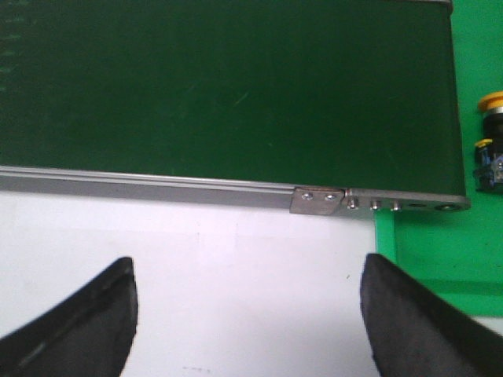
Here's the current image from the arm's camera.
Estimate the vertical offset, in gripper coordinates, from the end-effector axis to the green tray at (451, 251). Move 3.5 inches down.
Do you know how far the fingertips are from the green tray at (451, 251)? That's about 9.7 inches.
